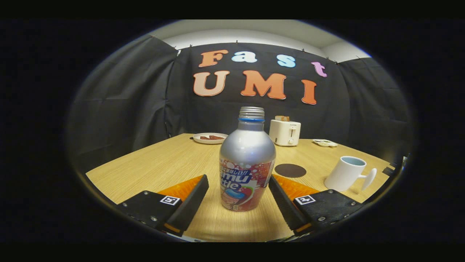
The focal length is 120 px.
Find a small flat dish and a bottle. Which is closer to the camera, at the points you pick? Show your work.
Small flat dish: pixel (325, 143), depth ~ 54.2 cm
Bottle: pixel (247, 159), depth ~ 11.9 cm
Comparison: 11.9 < 54.2
Closer to the camera: bottle
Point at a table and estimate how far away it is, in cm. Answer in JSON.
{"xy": [159, 163], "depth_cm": 30.5}
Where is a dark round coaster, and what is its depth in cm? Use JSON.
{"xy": [290, 170], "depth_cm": 29.7}
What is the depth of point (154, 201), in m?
0.064
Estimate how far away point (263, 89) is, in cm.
78.8
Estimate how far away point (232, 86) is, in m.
0.813
